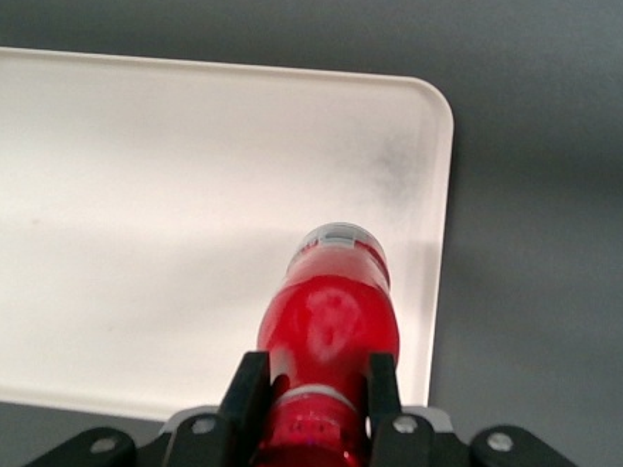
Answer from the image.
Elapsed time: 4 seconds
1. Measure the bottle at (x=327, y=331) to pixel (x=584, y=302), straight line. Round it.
About 12 inches.
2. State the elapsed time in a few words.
4 seconds
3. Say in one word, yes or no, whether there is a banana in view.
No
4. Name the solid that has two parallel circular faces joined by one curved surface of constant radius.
A cylinder
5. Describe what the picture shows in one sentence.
A black gripper is around a shiny red bottle-like object, with a shallow white tray on a dark grey surface.
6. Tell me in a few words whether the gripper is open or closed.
Partly open, around an object
